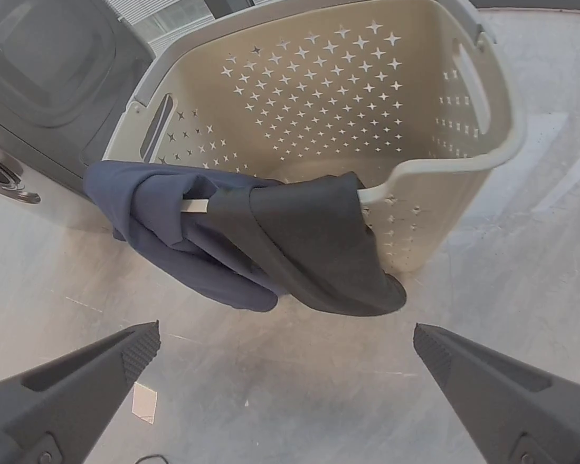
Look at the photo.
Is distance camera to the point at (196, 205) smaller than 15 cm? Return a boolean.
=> False
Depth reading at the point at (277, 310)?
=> From where the picture was taken, the point at (277, 310) is about 50.5 cm away.
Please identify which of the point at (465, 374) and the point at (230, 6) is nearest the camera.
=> Comparing the point at (465, 374) and the point at (230, 6), the smaller distance from the camera belongs to the point at (465, 374).
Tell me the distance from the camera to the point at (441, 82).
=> In this image, the depth of the point at (441, 82) is roughly 27.4 cm.
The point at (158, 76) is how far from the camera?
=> The depth of the point at (158, 76) is 30.9 cm.
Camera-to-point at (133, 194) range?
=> The point at (133, 194) is at a depth of 20.9 cm.
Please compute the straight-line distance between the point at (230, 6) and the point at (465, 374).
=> Between the point at (230, 6) and the point at (465, 374), the distance is 91.7 cm.
